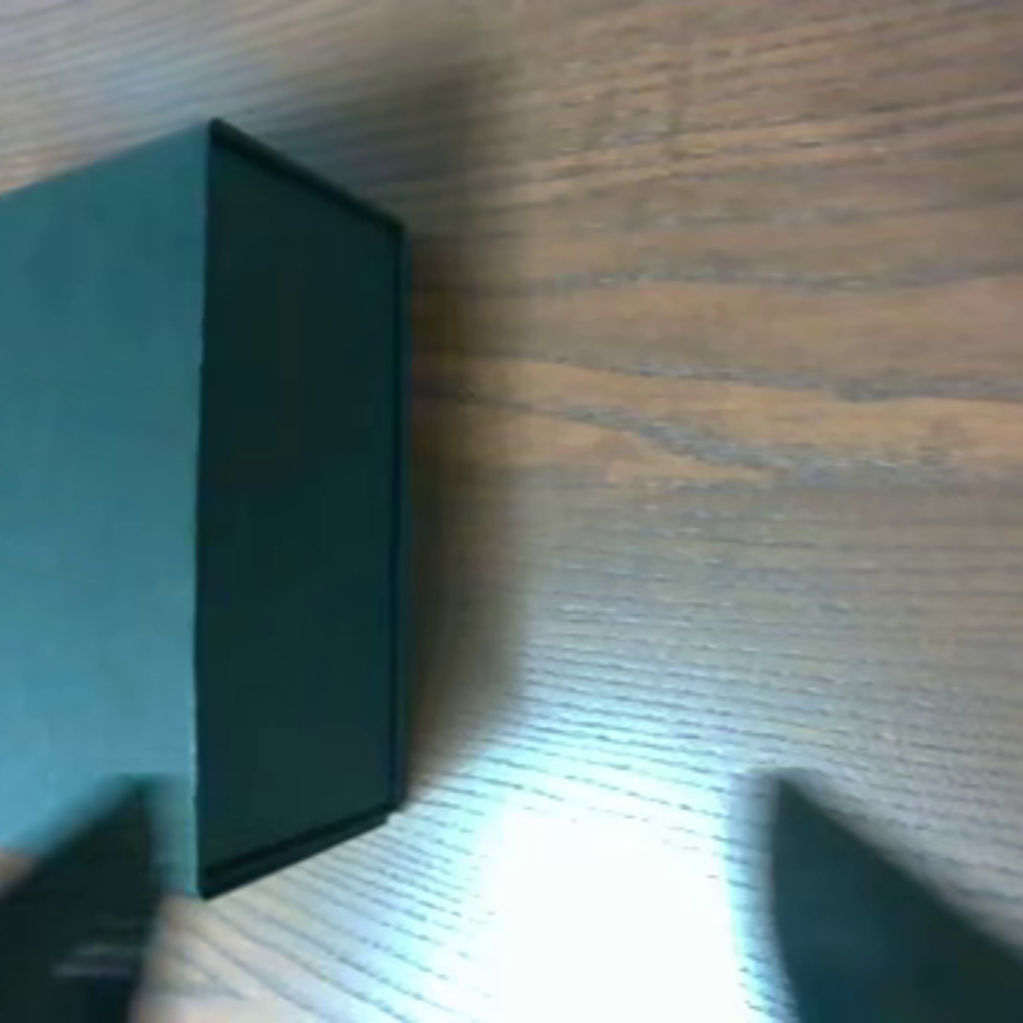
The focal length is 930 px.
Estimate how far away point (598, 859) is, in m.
0.244
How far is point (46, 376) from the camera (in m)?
0.242
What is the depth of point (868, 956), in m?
0.070
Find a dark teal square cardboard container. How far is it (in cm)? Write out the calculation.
Position in the image: (89, 598)
Edges: (83, 800), (93, 167)
Size in the image = sqrt((93 - 83)**2 + (800 - 167)**2) = 633 px
True size ~ 16.1 cm
Distance from the camera = focal length * true size / size in the image = 930 * 16.1 / 633 = 23.7 cm
